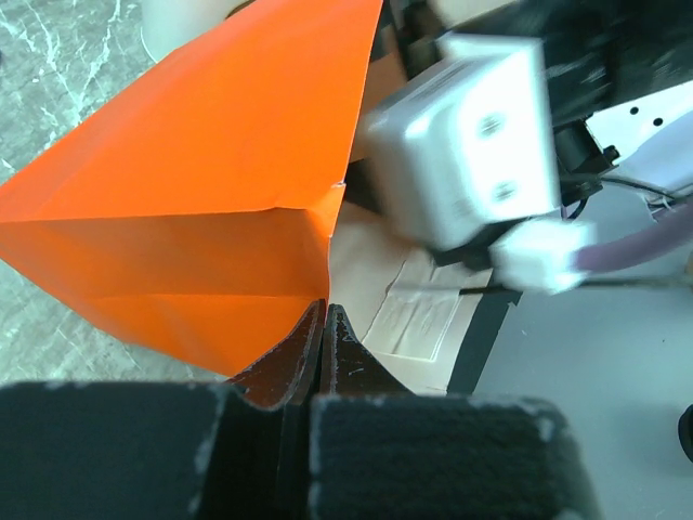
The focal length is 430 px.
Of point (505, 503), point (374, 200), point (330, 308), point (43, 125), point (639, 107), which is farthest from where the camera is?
point (639, 107)

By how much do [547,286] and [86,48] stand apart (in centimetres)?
45.0

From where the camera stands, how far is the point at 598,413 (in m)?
0.487

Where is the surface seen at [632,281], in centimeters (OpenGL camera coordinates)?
(41.8, -2.7, -60.9)

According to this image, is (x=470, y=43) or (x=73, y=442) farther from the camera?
(x=470, y=43)

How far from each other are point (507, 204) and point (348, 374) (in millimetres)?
67

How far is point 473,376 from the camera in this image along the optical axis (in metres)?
0.431

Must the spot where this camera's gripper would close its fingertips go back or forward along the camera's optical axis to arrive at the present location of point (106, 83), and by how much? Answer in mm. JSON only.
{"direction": "forward", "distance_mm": 234}

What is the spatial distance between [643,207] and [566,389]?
0.403 m

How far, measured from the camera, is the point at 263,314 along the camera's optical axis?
0.181 m

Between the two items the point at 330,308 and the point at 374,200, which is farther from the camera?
the point at 374,200

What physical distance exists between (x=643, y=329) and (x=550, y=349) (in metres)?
0.194

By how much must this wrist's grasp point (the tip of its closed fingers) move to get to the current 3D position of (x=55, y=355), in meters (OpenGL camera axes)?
(-0.198, -0.048, -0.147)

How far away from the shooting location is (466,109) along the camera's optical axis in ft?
0.337

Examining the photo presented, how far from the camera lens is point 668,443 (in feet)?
1.706

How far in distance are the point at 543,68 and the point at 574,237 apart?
8.7 centimetres

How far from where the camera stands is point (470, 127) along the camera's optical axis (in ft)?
0.342

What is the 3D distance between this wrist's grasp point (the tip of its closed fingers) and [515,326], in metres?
0.392

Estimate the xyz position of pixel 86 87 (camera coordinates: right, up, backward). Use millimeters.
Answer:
(-231, 157, -374)

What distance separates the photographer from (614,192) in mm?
676

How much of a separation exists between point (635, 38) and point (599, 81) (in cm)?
1.7

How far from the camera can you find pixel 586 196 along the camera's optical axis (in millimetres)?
432

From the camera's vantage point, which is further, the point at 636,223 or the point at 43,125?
the point at 636,223

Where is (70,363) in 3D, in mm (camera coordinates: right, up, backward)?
(-195, -71, -298)

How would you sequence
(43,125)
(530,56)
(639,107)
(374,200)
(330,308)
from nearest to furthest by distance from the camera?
(530,56)
(330,308)
(374,200)
(43,125)
(639,107)

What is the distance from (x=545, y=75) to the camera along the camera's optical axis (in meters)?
0.164

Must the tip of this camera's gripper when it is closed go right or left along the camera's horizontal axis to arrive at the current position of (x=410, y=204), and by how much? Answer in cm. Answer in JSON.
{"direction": "right", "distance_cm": 2.4}
